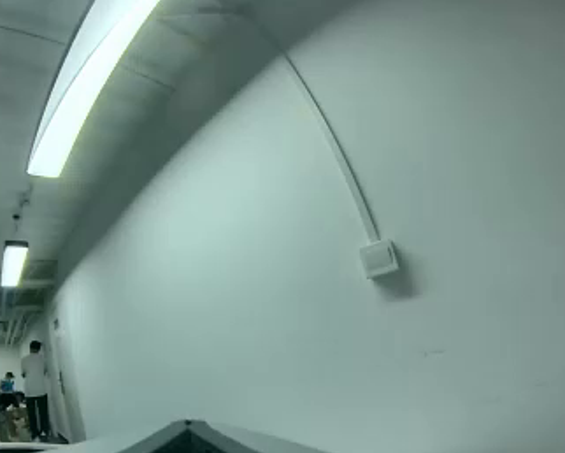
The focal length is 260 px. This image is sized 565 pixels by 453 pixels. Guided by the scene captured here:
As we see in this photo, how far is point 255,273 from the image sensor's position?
99.5 centimetres

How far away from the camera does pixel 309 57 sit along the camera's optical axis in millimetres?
1012

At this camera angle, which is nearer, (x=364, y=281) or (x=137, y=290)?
(x=364, y=281)

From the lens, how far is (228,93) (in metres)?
1.215

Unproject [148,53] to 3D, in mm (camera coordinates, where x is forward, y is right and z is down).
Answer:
(1228, -623, -957)

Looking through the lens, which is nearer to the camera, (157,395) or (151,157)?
(157,395)

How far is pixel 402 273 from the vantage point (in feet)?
2.441

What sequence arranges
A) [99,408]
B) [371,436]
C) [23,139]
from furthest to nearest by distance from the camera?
[99,408] > [23,139] > [371,436]

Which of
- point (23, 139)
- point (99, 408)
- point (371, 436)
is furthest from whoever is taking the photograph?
point (99, 408)

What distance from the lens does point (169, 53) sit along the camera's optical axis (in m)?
1.289

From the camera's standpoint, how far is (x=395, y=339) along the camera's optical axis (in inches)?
28.00

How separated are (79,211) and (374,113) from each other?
249.9cm

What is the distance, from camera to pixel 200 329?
1.095m

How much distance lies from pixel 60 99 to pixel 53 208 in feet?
5.255

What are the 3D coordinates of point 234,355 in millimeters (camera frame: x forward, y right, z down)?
(973, -174, 514)

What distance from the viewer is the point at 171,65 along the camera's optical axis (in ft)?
4.451

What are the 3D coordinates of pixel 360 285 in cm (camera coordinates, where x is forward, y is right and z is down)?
(79.5, 23.3, 16.4)

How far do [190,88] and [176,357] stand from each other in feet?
4.778

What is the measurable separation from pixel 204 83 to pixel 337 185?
0.935 m

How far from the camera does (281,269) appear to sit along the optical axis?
0.939 metres

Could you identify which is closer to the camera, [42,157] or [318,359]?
[318,359]

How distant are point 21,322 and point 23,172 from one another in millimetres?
3233

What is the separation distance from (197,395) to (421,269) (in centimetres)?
106.7
